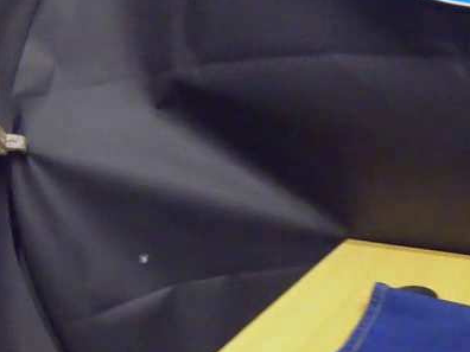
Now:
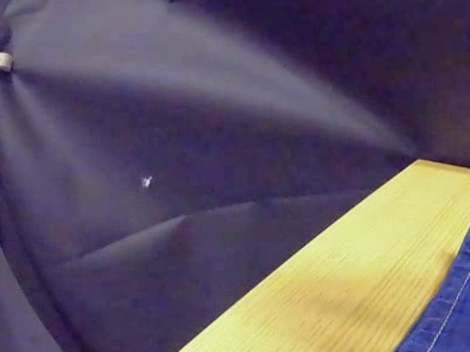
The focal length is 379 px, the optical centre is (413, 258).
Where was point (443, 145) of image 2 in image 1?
[364, 228]
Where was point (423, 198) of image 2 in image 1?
[350, 268]
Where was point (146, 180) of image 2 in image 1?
[143, 257]
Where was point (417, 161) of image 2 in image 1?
[346, 241]
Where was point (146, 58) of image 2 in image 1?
[141, 160]
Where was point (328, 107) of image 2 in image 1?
[279, 202]
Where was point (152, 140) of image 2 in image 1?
[147, 225]
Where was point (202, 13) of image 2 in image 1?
[183, 126]
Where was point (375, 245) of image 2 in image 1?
[319, 302]
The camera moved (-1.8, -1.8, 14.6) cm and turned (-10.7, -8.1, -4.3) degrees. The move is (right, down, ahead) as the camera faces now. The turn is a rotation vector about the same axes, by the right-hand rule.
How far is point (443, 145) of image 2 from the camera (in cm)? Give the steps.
Same point in image 1: (364, 228)
Lens distortion: too large to triangulate
Depth by eye ≈ 38.6 cm
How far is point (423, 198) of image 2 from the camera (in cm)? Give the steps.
Same point in image 1: (350, 268)
Lens distortion: too large to triangulate
Depth by eye ≈ 35.4 cm
